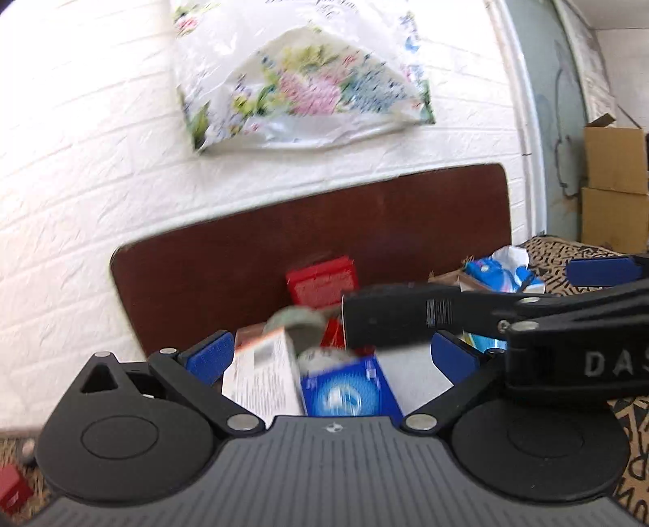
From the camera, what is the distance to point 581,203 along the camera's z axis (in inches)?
40.75

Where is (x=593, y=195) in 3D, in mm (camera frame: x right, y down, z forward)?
(1130, -322, 949)

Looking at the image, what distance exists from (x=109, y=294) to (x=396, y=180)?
1.625 ft

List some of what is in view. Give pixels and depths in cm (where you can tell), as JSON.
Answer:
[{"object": "blue packet", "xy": [345, 391]}, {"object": "white carton", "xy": [263, 377], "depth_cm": 21.1}]

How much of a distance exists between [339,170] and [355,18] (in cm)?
27.5

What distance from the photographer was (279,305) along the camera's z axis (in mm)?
449

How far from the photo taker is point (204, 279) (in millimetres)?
393

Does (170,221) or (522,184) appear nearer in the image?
(170,221)

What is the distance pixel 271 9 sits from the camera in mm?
314

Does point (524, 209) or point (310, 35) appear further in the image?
point (524, 209)

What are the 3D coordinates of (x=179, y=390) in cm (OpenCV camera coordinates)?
(-4.1, 3.3, 6.9)

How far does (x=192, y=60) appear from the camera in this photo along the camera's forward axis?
1.027 ft

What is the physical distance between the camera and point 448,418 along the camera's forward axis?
0.062 m

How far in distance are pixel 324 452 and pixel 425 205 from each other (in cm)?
55.2

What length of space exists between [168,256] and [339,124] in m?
0.320

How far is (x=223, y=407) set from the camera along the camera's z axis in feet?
0.217

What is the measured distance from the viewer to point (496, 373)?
7.6cm

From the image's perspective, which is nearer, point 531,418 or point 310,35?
point 531,418
